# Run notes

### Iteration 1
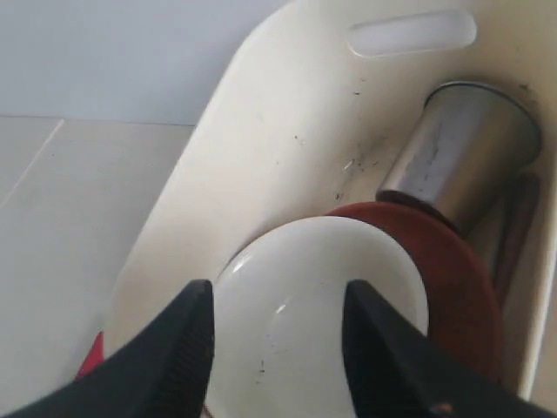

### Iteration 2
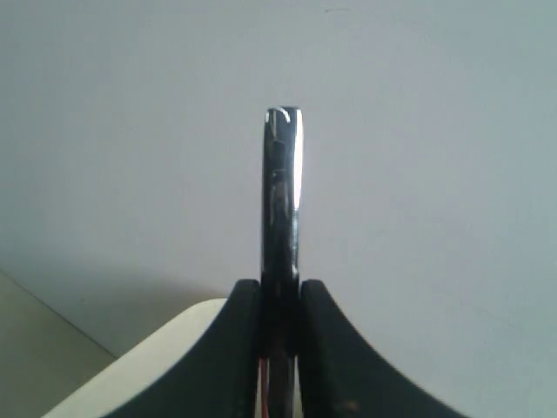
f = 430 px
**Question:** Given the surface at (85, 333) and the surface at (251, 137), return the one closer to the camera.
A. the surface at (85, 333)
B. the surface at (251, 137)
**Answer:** B

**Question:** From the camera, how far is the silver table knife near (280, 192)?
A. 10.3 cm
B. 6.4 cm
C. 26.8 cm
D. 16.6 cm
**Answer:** A

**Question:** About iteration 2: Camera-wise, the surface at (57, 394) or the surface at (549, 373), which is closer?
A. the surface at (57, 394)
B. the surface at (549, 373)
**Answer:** B

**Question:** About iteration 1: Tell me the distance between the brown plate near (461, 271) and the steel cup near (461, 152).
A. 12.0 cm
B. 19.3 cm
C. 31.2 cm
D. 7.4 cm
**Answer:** D

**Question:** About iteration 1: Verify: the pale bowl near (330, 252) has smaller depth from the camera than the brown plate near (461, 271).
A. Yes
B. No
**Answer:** B

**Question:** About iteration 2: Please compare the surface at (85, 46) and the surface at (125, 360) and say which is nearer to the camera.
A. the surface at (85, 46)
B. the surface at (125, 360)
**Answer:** B

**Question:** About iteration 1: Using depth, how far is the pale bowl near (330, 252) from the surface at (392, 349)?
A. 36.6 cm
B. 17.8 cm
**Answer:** B

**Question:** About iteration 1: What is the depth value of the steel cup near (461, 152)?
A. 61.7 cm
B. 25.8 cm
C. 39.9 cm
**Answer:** B

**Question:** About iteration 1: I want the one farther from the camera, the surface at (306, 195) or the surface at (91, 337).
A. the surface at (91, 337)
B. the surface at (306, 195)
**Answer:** A

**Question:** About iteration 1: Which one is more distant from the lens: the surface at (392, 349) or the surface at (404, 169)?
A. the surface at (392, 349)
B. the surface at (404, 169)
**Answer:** B

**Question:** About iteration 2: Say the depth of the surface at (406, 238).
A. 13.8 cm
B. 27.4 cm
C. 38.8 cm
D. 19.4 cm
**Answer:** B

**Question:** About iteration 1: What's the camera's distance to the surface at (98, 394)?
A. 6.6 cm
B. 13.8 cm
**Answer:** A

